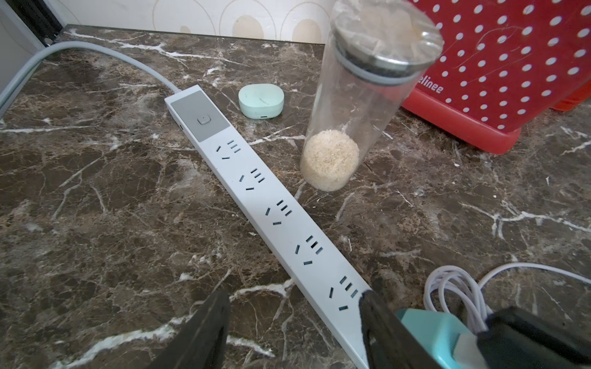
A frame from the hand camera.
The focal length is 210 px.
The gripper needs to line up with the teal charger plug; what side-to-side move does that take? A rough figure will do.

right: 9 centimetres

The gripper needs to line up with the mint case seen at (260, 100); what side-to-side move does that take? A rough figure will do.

left: 4 centimetres

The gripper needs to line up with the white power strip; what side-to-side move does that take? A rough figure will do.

left: 1 centimetre

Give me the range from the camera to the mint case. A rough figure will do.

about 26 centimetres

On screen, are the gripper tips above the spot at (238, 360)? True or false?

true

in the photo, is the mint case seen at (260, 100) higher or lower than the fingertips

higher

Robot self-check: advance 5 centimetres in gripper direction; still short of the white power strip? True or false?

true

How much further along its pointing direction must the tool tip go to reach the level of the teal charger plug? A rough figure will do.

about 1 centimetre

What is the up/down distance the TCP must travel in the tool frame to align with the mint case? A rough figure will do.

up: 6 centimetres

